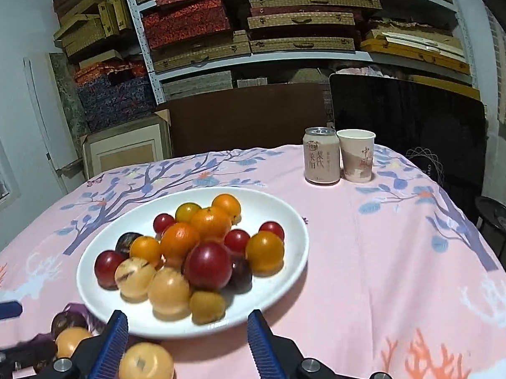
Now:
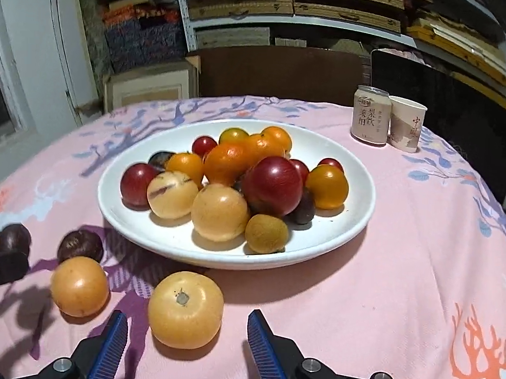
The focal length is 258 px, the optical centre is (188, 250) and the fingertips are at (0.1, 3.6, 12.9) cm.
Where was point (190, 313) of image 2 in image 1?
[147, 375]
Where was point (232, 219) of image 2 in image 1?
[177, 298]
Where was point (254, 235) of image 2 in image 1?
[195, 310]
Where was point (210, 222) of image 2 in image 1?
[162, 302]
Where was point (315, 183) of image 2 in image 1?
[251, 252]
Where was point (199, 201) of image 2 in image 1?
[152, 284]
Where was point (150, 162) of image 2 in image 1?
[117, 246]
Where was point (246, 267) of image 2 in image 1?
[190, 336]
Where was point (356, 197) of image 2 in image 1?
[293, 253]
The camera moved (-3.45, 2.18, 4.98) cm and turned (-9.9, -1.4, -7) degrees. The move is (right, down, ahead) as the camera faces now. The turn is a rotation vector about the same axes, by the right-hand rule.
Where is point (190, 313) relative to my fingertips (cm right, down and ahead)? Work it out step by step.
Match in image 1: (147, 375)
Lens distortion: too large to triangulate
Estimated depth ≈ 12.5 cm
Right of the camera = (x − centre x) × depth / focal length = (190 − 188) × 12.5 / 258 = 0.1 cm
Down from the camera = (y − centre y) × depth / focal length = (313 − 250) × 12.5 / 258 = 3.1 cm
From the fingertips = (right, down, depth) − fingertips = (0.1, 3.1, 12.5) − (0.1, 3.6, 12.9) = (0.0, -0.5, -0.4) cm
If I closed now, would that point be between the fingertips? yes
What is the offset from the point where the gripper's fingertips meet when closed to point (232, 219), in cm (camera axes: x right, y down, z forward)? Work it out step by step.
Match in image 1: (177, 298)
Lens distortion: small
Without the rotation = (177, 298) rotated by (9.9, 1.4, 7) degrees = (180, 252)
Disparity in x = 180 − 232 = -52 px
Pixels from centre = 180 − 188 = -8 px
Depth = (focal length × move right − pixels from centre × move ahead) / disparity = (258 × (-3.45) − (-8) × 4.98) / (-52) = (-890.1 − (-39.84)) / (-52) = -850.26 / (-52) = 16.4 cm
Right of the camera = (x − centre x) × depth / focal length = (232 − 188) × 16.4 / 258 = 2.8 cm
Down from the camera = (y − centre y) × depth / focal length = (219 − 250) × 16.4 / 258 = -2.0 cm
From the fingertips = (right, down, depth) − fingertips = (2.8, -2.0, 16.4) − (0.1, 3.6, 12.9) = (2.7, -5.6, 3.5) cm
If I closed now, would that point be between the fingertips? no
